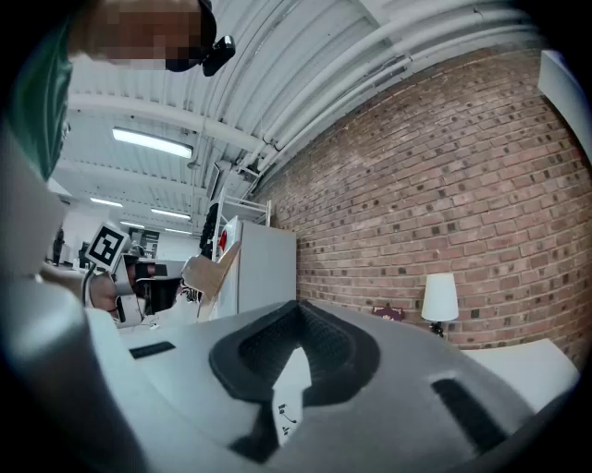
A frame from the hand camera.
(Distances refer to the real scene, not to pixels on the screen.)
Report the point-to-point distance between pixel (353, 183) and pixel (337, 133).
Pixel (353, 183) and pixel (337, 133) sit about 24in from each other.
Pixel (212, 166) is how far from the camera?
The depth of pixel (212, 166) is 91in.
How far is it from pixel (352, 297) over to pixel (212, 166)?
Pixel (352, 297) and pixel (212, 166) are 118in apart.
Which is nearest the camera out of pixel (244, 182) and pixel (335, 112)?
Of pixel (244, 182) and pixel (335, 112), the lower depth value goes to pixel (335, 112).
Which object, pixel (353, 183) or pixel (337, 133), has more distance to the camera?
Between pixel (353, 183) and pixel (337, 133), the greater distance from the camera belongs to pixel (337, 133).
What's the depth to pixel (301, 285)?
From the viewpoint of this photo, pixel (301, 285) is 47in away.
